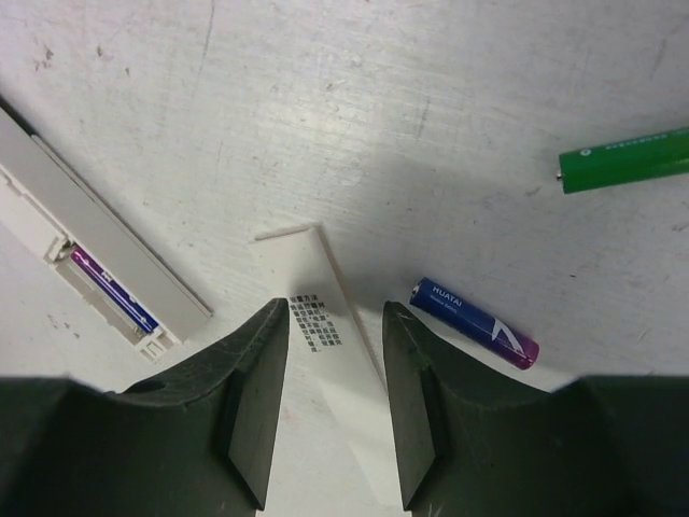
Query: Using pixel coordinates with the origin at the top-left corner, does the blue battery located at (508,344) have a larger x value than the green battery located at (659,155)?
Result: No
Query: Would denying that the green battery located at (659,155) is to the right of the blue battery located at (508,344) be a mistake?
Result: Yes
